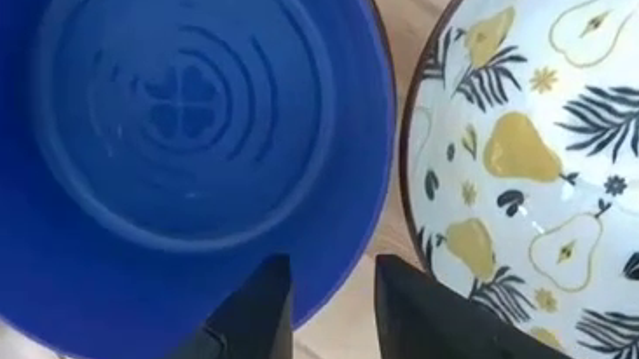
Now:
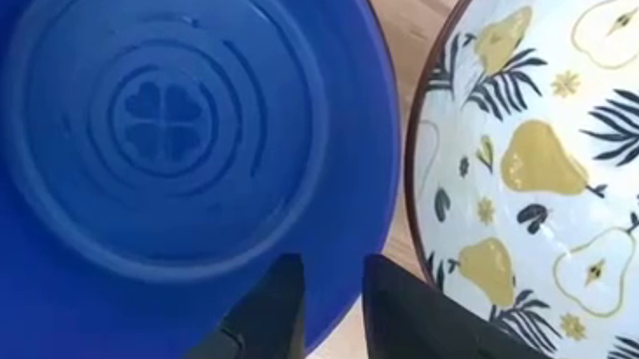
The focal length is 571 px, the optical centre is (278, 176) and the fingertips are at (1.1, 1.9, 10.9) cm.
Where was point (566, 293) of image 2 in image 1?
[540, 270]
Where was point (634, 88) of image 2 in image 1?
[604, 85]
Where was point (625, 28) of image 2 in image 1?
[597, 30]
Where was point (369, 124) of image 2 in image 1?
[369, 110]
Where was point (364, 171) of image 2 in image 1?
[363, 152]
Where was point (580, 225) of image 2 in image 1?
[553, 209]
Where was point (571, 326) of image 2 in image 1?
[544, 299]
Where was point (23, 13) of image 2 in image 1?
out of view
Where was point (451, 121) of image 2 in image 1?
[441, 109]
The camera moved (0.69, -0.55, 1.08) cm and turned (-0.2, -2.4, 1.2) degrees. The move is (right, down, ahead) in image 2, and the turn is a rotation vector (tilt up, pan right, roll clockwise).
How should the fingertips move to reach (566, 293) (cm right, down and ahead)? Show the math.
In image 1: (540, 270)
Lens distortion: small
Corrected for the turn = (540, 270) rotated by (0.2, 2.4, -1.2) degrees = (571, 264)
Disparity in y = 264 - 293 = -29 px
Pixels from centre = 264 - 176 = 88 px
Depth = (focal length × move down - pixels from centre × move ahead) / disparity = (571 × (-0.55) - 88 × 1.08) / (-29) = (-314.05 - 95.04) / (-29) = -409.09 / (-29) = 14.1 cm
Right of the camera = (x - centre x) × depth / focal length = (566 - 278) × 14.1 / 571 = 7.1 cm
Down from the camera = (y - centre y) × depth / focal length = (293 - 176) × 14.1 / 571 = 2.9 cm
Offset = (right, down, depth) - fingertips = (7.1, 2.9, 14.1) - (1.1, 1.9, 10.9) = (6.0, 1.0, 3.2) cm
Would closing now pinch that exact spot? no
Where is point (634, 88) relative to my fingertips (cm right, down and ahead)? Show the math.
In image 1: (604, 85)
Lens distortion: small
Corrected for the turn = (604, 85) rotated by (0.2, 2.4, -1.2) degrees = (635, 73)
Disparity in y = 73 - 88 = -15 px
Pixels from centre = 73 - 176 = -103 px
Depth = (focal length × move down - pixels from centre × move ahead) / disparity = (571 × (-0.55) - (-103) × 1.08) / (-15) = (-314.05 - (-111.24)) / (-15) = -202.81 / (-15) = 13.5 cm
Right of the camera = (x - centre x) × depth / focal length = (634 - 278) × 13.5 / 571 = 8.4 cm
Down from the camera = (y - centre y) × depth / focal length = (88 - 176) × 13.5 / 571 = -2.1 cm
Offset = (right, down, depth) - fingertips = (8.4, -2.1, 13.5) - (1.1, 1.9, 10.9) = (7.3, -4.0, 2.6) cm
Would closing now pinch that exact spot? no
